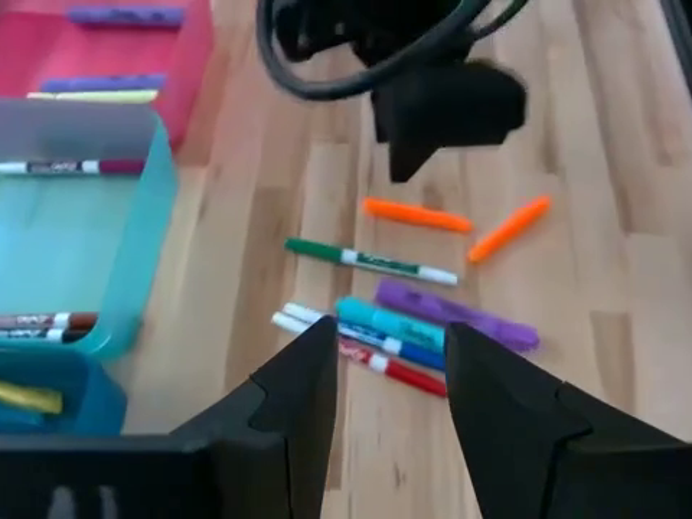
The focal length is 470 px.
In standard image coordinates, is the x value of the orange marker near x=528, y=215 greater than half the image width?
Yes.
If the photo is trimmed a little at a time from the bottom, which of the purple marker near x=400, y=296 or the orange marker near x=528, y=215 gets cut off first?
The purple marker.
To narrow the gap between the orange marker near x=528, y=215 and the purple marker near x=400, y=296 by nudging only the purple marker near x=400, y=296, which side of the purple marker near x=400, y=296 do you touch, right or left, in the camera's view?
Left.
